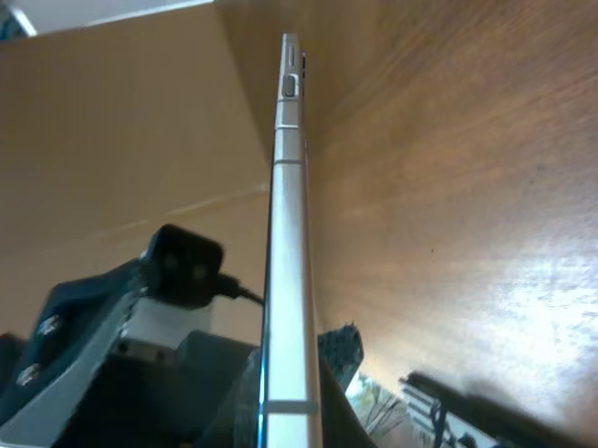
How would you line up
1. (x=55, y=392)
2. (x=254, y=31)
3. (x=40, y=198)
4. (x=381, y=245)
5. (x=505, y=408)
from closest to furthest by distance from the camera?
1. (x=55, y=392)
2. (x=505, y=408)
3. (x=381, y=245)
4. (x=254, y=31)
5. (x=40, y=198)

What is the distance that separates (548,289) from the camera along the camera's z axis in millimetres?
278

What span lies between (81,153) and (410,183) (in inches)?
26.48

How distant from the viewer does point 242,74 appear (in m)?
0.839

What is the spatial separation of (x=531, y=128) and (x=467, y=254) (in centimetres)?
12.7

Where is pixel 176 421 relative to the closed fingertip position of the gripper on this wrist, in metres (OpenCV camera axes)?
(-0.056, 0.057, 0.092)

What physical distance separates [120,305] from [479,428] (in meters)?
0.360

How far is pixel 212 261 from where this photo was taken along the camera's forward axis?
24.6 centimetres

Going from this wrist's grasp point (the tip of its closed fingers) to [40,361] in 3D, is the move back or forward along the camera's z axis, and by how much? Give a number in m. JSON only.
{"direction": "forward", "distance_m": 0.064}

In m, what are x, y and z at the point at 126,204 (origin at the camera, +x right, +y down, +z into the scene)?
(-0.344, -0.039, 0.801)

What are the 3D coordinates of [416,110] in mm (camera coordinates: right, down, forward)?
(102, -99, 351)

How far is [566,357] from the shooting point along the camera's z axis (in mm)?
283

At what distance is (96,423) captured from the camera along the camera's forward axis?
0.558ft

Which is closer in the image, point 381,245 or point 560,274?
point 560,274

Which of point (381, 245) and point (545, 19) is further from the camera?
point (381, 245)

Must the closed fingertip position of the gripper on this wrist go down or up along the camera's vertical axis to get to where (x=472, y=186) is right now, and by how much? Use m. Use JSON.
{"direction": "up", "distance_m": 0.064}

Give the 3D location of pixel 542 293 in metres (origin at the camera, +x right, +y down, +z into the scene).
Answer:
(0.172, 0.049, 0.285)

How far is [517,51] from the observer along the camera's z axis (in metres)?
0.245

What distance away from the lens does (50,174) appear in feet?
2.534

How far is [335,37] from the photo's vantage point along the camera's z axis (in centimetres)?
44.1

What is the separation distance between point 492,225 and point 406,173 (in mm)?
109

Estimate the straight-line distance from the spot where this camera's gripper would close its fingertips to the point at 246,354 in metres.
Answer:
0.141

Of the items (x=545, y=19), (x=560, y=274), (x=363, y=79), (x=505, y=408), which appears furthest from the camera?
(x=363, y=79)

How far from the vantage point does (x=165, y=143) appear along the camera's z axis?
82.5 centimetres

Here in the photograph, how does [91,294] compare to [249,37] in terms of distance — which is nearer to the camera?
[91,294]

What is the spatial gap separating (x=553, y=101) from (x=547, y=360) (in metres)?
0.188

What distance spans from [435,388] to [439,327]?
0.098 meters
